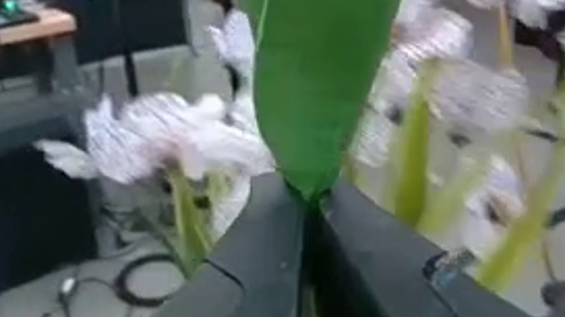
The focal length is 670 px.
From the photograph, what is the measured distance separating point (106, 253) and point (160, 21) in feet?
5.95

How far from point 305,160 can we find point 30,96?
277.3cm

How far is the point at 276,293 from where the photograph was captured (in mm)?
69

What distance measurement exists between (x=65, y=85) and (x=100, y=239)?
62.3cm

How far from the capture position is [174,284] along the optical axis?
2294 mm

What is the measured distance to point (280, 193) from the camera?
98mm

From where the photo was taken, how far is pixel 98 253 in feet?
8.25

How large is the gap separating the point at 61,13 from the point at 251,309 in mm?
2635

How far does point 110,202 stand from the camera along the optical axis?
2.92 metres

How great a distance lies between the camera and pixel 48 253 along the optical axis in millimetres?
2410

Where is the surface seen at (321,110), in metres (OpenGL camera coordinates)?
(0.006, 0.007, -0.099)

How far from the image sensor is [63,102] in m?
2.52

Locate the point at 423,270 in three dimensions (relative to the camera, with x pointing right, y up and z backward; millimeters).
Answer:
(15, -12, -74)

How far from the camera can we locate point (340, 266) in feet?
0.27

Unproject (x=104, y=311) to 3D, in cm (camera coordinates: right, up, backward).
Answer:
(-57.5, -48.9, -217.2)

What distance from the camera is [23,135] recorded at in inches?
90.56
